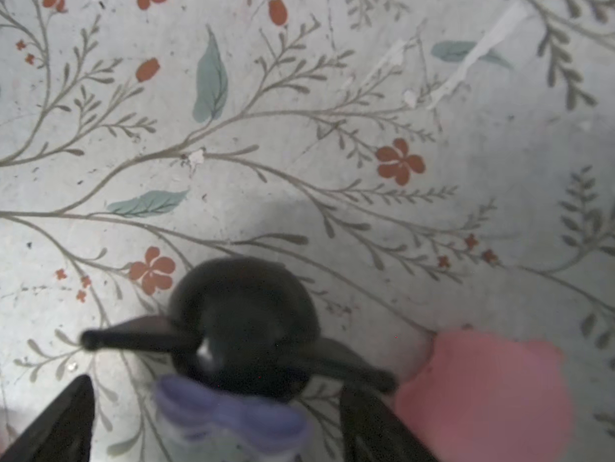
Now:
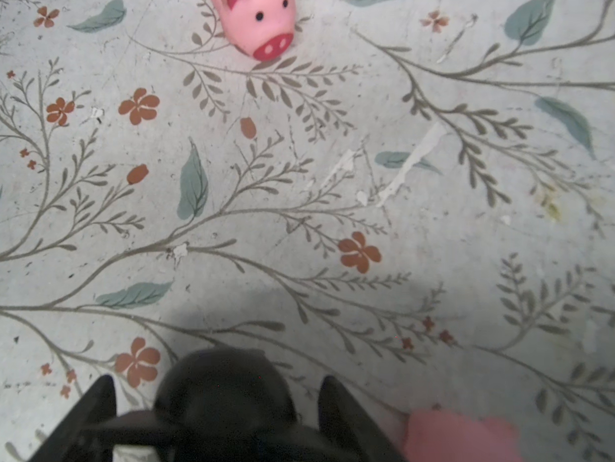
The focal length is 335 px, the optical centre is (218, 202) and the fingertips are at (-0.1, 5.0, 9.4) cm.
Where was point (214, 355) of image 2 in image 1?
[231, 264]
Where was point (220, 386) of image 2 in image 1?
[237, 297]
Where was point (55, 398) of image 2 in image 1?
[72, 302]
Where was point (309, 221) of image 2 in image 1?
[343, 126]
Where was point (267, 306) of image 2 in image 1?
[290, 218]
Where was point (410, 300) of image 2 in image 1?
[453, 216]
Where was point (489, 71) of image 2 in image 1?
out of view
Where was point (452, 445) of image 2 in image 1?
[485, 364]
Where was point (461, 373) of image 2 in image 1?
[501, 294]
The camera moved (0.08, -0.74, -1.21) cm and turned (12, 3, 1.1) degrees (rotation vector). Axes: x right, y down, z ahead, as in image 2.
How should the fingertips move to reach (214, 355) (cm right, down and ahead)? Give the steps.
Same point in image 1: (231, 264)
Lens distortion: small, but non-square pixels can throw off triangulation
Depth by eye ≈ 8.6 cm
Right of the camera ≈ -0.1 cm
Down from the camera ≈ 3.6 cm
Offset = (right, down, depth) − fingertips = (-0.1, 3.6, 8.6) − (-0.1, 5.0, 9.4) = (0.0, -1.4, -0.8) cm
Between the fingers? maybe
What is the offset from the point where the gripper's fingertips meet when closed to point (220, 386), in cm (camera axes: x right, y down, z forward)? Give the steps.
Same point in image 1: (237, 297)
Lens distortion: small, but non-square pixels can throw off triangulation
Depth by eye ≈ 7.8 cm
Right of the camera ≈ 0.1 cm
Down from the camera ≈ 4.0 cm
Offset = (right, down, depth) − fingertips = (0.1, 4.0, 7.8) − (-0.1, 5.0, 9.4) = (0.2, -1.0, -1.6) cm
Between the fingers? maybe
